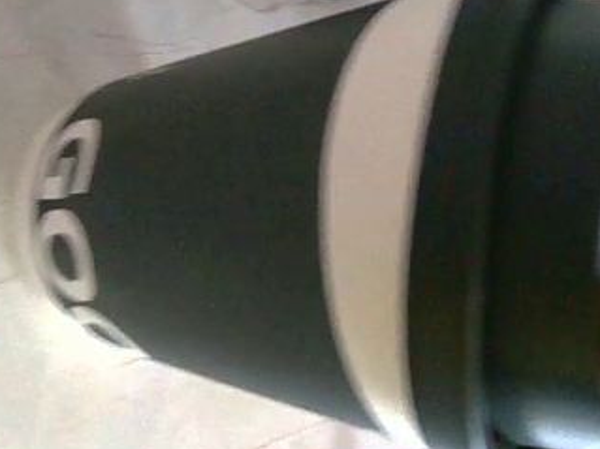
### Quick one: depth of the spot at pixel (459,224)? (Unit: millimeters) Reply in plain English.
The distance between the lens and the spot at pixel (459,224) is 90mm.

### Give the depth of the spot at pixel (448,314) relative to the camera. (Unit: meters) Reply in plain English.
The z-distance from the camera to the spot at pixel (448,314) is 0.091m.

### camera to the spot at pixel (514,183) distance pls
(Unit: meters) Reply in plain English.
The estimated depth of the spot at pixel (514,183) from the camera is 0.092m.

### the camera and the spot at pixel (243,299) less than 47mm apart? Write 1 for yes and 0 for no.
0

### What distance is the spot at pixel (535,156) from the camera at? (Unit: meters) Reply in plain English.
The spot at pixel (535,156) has a depth from the camera of 0.092m.

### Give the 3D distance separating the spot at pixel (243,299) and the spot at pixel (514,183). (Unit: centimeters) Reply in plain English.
Going straight from the spot at pixel (243,299) to the spot at pixel (514,183) covers 4.5cm.

